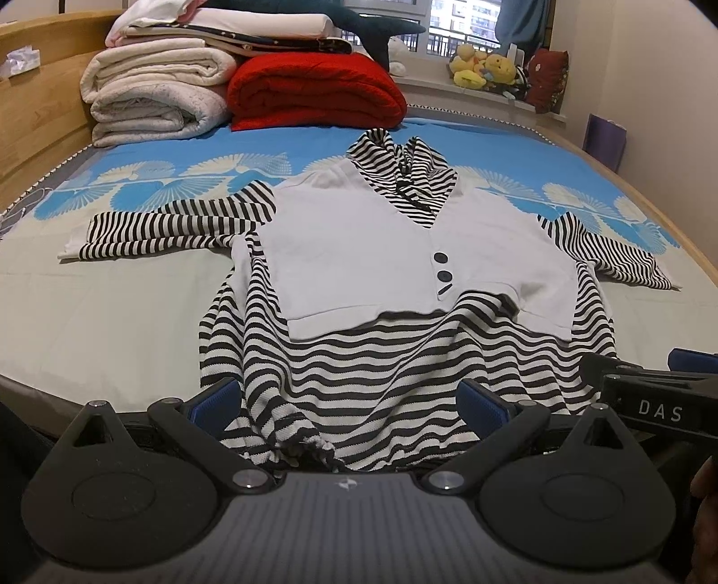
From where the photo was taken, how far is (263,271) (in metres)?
0.384

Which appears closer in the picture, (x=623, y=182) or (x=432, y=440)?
(x=432, y=440)

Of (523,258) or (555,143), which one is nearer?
(523,258)

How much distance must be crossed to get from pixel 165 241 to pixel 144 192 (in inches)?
11.15

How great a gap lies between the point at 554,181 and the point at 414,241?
2.167 feet

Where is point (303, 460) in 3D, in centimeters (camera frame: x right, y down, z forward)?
(-3.5, 11.4, 21.9)

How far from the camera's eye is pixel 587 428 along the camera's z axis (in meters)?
0.068

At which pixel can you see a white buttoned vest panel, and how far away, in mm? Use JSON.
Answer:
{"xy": [359, 260], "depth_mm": 434}

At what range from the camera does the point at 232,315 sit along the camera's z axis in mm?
308

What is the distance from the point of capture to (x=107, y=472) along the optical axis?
50 mm

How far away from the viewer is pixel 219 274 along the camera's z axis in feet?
1.330

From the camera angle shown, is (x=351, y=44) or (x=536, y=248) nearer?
(x=536, y=248)

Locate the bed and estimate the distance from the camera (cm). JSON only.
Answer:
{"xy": [112, 314], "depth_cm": 34.1}

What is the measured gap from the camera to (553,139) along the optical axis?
124.4 cm

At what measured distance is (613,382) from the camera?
0.393ft

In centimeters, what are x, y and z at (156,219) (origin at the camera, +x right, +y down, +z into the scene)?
(-29.7, -12.3, 43.8)

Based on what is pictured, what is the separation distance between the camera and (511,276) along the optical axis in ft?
1.392

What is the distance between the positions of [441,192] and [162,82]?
3.068ft

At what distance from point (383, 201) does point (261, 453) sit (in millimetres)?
469
